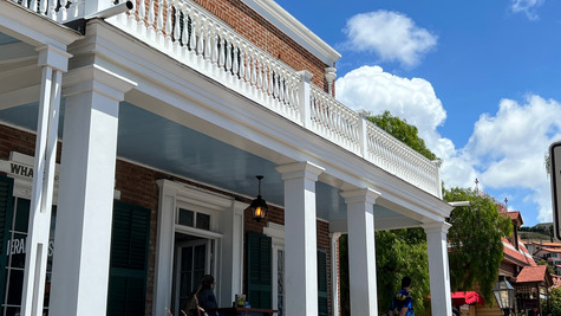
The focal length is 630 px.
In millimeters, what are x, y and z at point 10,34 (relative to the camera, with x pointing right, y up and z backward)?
(-2357, 1067, -5703)

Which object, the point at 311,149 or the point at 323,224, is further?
the point at 323,224

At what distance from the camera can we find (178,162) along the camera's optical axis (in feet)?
33.5

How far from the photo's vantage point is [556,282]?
60585 mm

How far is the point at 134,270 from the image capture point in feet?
31.9

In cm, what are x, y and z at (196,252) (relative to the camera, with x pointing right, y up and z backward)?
(-158, -179, -1192)

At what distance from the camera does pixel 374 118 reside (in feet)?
69.8

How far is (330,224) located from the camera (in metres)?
15.5

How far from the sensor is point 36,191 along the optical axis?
5.63m

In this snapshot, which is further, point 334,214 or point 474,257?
point 474,257

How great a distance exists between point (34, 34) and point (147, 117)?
7.78 feet

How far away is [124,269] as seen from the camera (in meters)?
9.55

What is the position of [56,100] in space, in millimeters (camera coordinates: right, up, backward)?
(-2022, 518, -5847)

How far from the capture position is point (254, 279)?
12.2m

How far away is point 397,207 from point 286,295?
437 cm

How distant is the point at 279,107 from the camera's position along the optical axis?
9.20 m

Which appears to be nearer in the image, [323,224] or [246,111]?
[246,111]

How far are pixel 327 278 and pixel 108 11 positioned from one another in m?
10.5

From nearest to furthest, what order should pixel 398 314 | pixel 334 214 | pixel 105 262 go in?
pixel 105 262 < pixel 398 314 < pixel 334 214

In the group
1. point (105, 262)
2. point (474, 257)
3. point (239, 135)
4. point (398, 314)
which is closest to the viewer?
point (105, 262)

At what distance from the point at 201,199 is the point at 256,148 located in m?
3.10

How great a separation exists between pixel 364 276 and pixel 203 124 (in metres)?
4.33

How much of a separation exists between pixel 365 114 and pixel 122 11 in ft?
20.6
